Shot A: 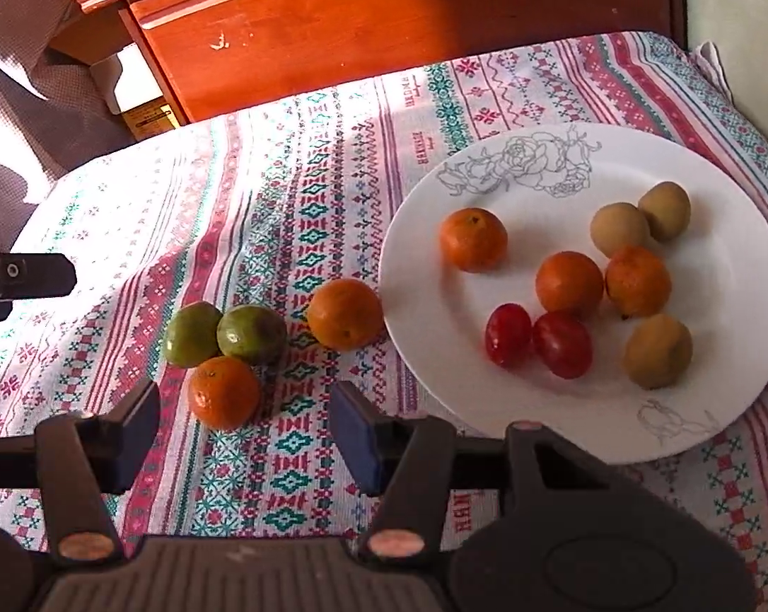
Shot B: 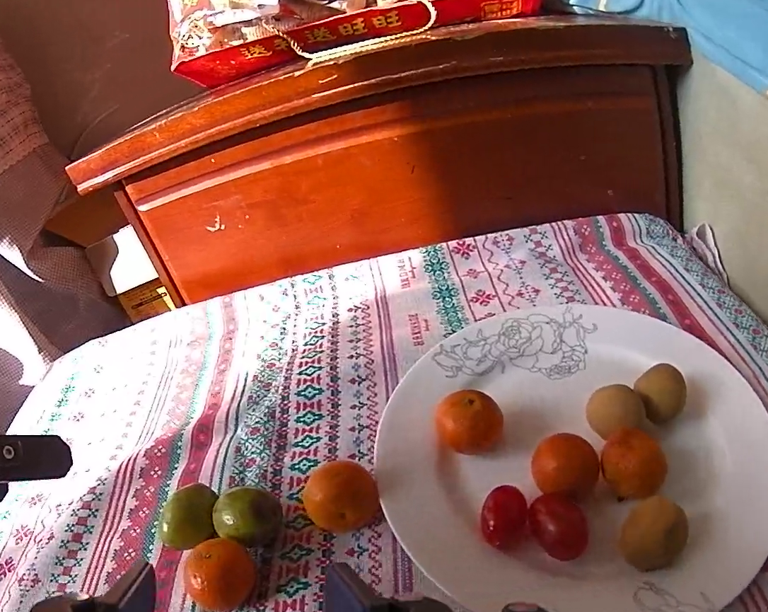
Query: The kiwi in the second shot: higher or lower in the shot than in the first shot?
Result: lower
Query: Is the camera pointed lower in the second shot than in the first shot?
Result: no
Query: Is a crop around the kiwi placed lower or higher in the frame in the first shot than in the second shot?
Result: higher
